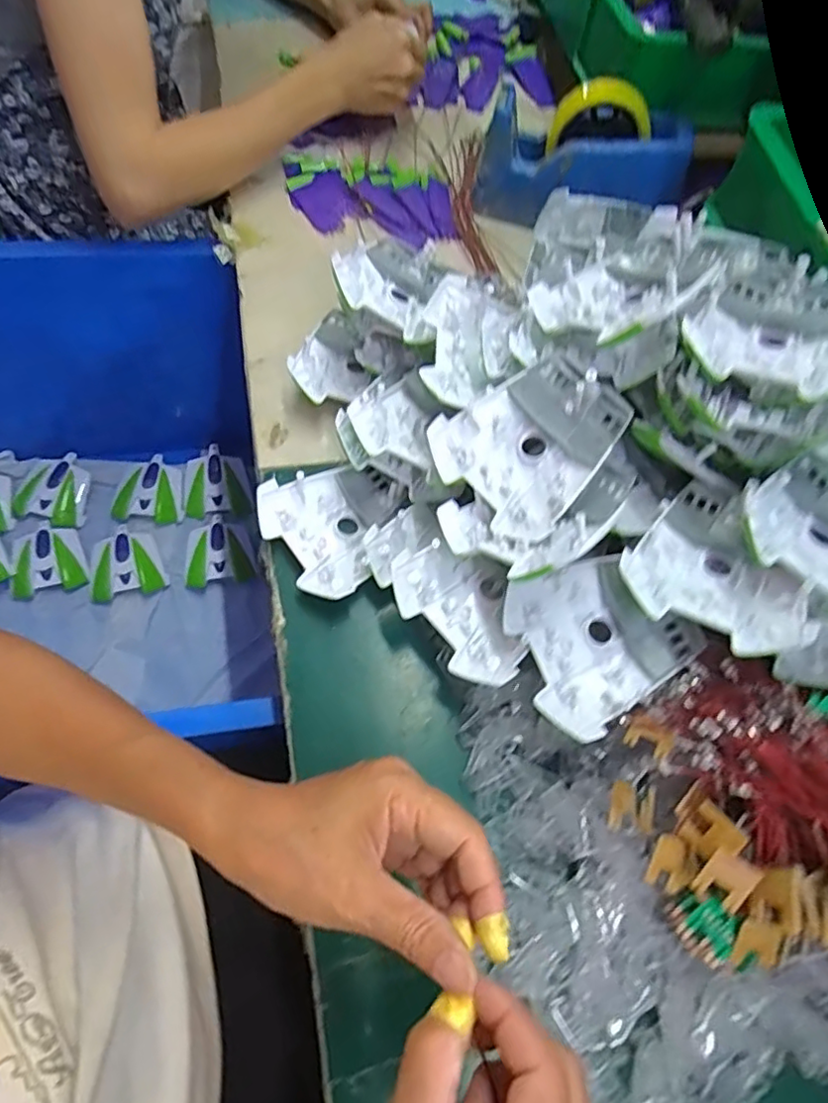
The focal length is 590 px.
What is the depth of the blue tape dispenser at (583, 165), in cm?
55.7
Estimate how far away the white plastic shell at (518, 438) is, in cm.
37.5
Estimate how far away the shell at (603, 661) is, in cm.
35.7
